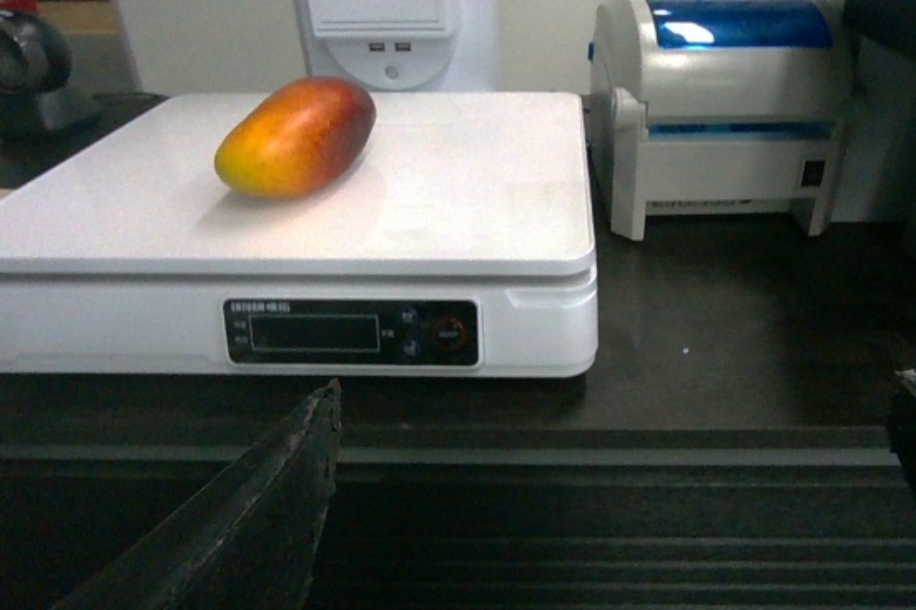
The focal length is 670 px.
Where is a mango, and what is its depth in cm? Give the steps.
Pixel: (305, 133)
Opposite edges: (262, 101), (333, 178)
Size in the image = sqrt((333 - 262)**2 + (178 - 101)**2) = 105 px
Physical size ~ 5.9 cm
Distance from the camera = focal length * physical size / size in the image = 670 * 5.9 / 105 = 37.6 cm
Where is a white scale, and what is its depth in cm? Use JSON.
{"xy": [187, 290], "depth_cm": 34.3}
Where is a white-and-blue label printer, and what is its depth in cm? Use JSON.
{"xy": [722, 83], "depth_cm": 46.6}
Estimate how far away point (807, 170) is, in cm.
50.1
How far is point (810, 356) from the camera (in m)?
0.410
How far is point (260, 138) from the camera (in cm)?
36.1
